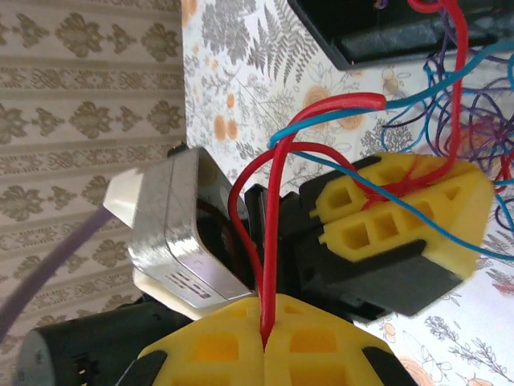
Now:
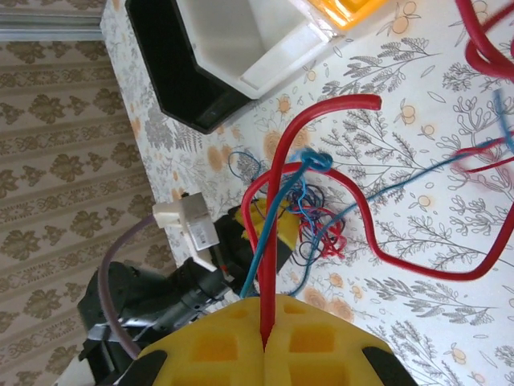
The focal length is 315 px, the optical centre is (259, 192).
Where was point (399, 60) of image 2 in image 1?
out of view
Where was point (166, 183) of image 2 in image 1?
[211, 104]
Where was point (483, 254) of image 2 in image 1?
out of view
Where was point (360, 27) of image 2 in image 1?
out of view
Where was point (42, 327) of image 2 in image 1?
[15, 230]
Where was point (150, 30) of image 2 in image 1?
out of view
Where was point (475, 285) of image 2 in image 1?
out of view
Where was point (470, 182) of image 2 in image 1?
out of view
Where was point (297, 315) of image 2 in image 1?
on the gripper
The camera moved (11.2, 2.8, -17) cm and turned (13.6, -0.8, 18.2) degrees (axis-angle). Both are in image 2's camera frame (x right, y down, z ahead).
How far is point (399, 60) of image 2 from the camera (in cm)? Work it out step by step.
Match in image 1: out of view, so can't triangulate
Depth ≈ 22.5 cm
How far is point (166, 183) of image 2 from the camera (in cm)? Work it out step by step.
Match in image 1: (211, 104)
Lens distortion: small
With the camera's turn undone = (211, 104) rotated by (-13.6, 0.8, -18.2) degrees = (204, 198)
Shift in x = 204 − 166 = 38 px
Pixels from centre = 204 − 259 = -55 px
Depth = (focal length × move right − pixels from centre × move ahead) / shift = (315 × 11.2 − (-55) × (-17)) / 38 = (3528 − 935) / 38 = 2593 / 38 = 68.2 cm
